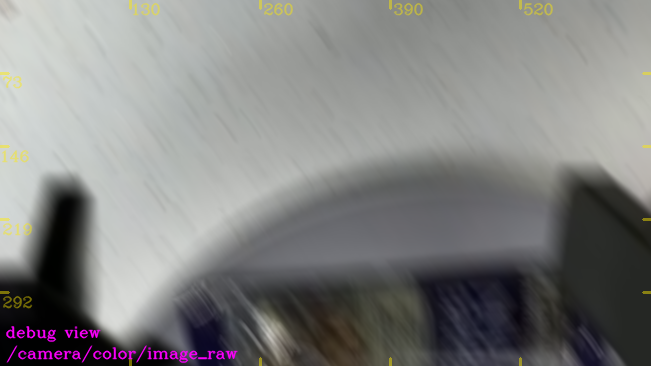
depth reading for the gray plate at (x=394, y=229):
35 centimeters.
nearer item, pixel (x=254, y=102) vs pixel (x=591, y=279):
Pixel (x=591, y=279).
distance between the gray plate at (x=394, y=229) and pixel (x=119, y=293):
11 centimeters.
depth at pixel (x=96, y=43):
31 centimeters.
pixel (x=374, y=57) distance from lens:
33 centimeters.
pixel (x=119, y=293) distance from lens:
34 centimeters.
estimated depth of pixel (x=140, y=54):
31 centimeters.
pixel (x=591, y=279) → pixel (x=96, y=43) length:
20 centimeters.
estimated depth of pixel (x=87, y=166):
32 centimeters.
